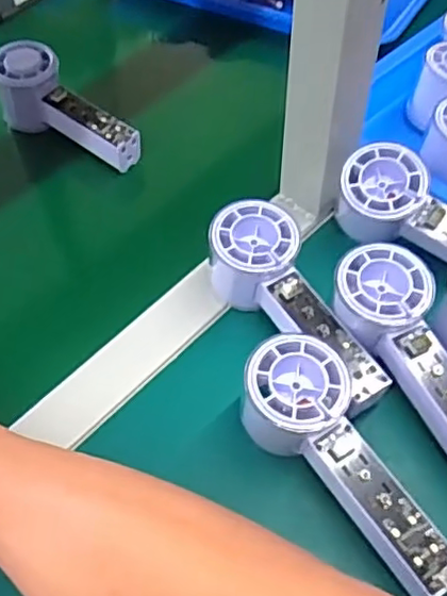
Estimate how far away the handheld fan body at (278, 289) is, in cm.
43.2
